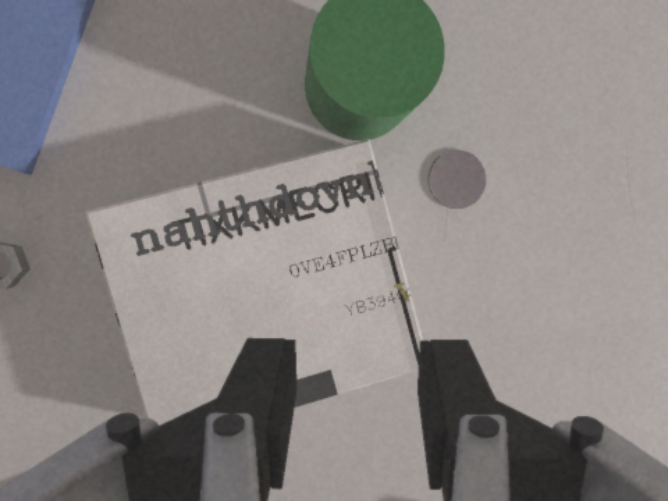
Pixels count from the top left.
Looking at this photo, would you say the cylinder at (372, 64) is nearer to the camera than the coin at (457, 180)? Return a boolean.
True
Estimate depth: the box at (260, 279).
Around 19.2 centimeters.
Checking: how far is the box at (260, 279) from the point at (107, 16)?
I get 9.7 centimeters.
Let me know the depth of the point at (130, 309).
I'd estimate 18.9 centimeters.
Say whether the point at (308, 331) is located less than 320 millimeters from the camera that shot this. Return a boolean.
True
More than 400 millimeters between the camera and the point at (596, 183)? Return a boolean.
False
